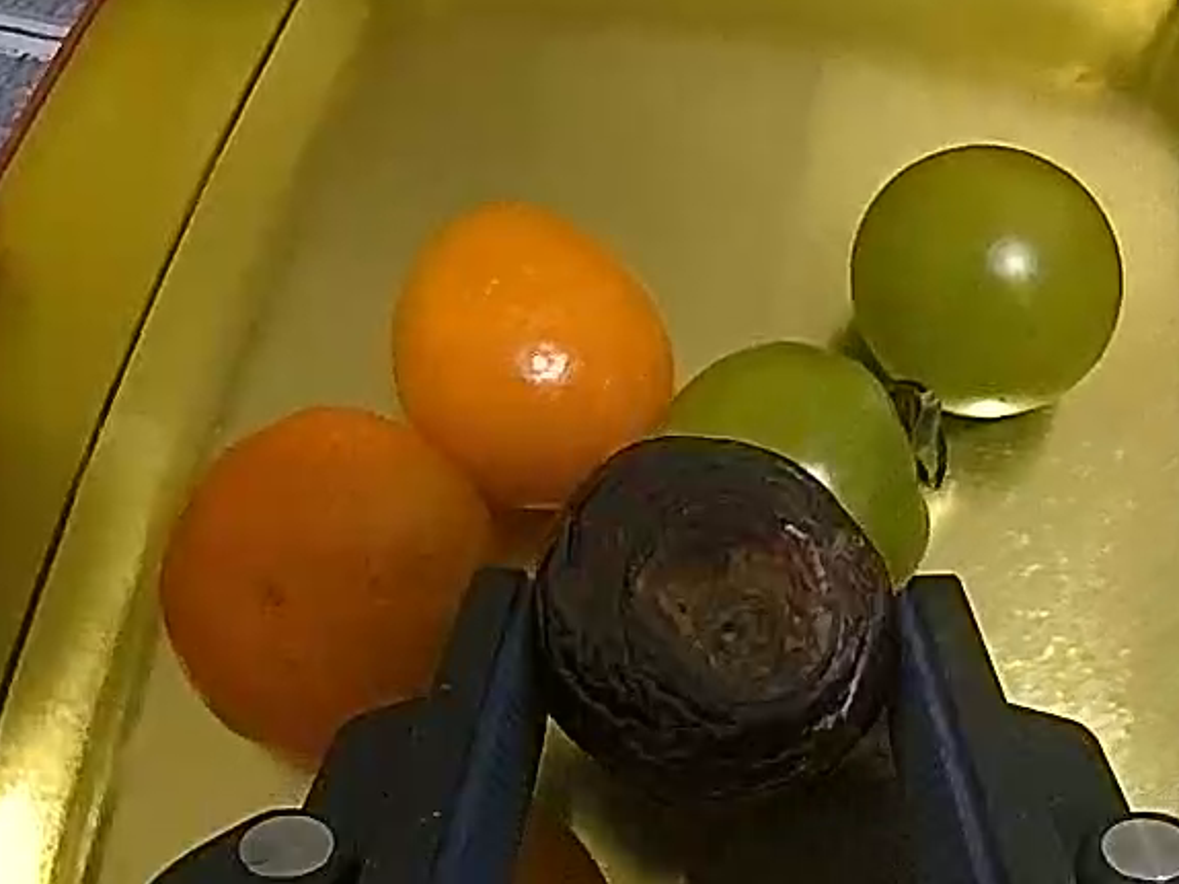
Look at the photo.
nearer of the green fruit near (984, 253) and the dark wrinkled fruit near (709, 607) ... dark wrinkled fruit
estimated width of the green fruit near (984, 253) (metres) ... 0.035
object width the dark wrinkled fruit near (709, 607) (metres) ... 0.030
